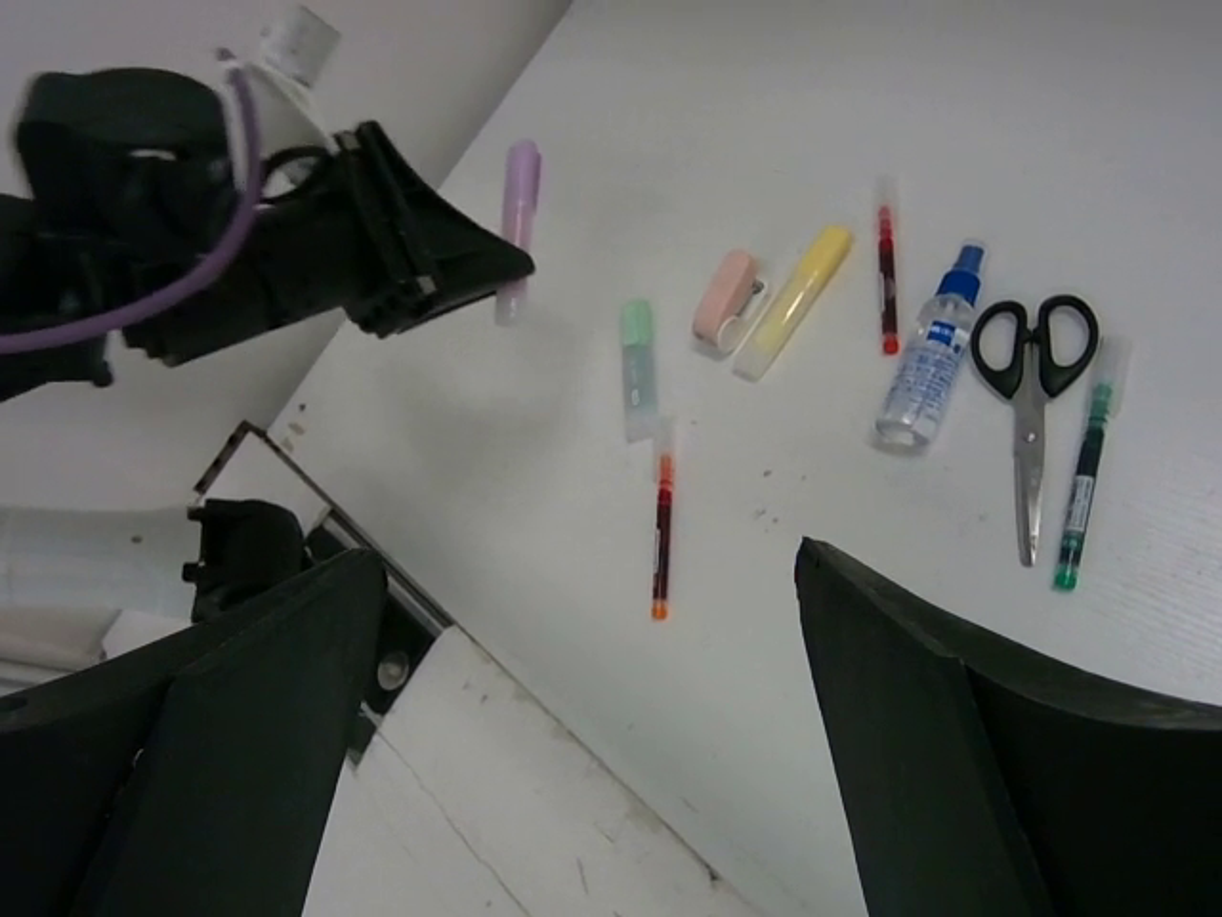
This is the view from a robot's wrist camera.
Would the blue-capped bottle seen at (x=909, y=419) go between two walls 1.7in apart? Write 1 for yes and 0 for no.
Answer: 1
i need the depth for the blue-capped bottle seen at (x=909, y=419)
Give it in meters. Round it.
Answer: 0.42m
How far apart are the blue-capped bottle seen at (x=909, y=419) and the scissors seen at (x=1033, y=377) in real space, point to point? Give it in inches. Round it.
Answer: 3in
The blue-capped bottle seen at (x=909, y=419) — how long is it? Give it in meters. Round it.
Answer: 0.13m
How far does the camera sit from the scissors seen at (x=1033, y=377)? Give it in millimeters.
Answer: 417mm
